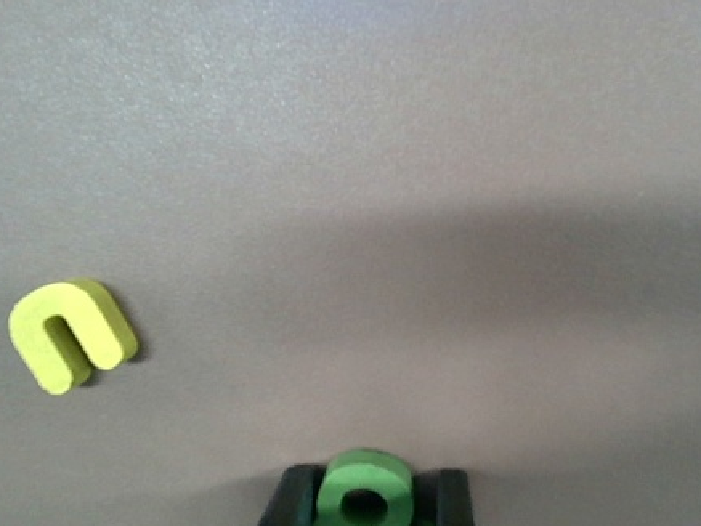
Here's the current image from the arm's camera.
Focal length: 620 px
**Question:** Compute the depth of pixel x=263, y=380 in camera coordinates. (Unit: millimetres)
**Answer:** The camera is 155 millimetres from pixel x=263, y=380.

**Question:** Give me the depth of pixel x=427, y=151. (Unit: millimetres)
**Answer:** Around 141 millimetres.

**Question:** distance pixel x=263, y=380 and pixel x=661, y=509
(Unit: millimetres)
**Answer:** Roughly 105 millimetres in a straight line.

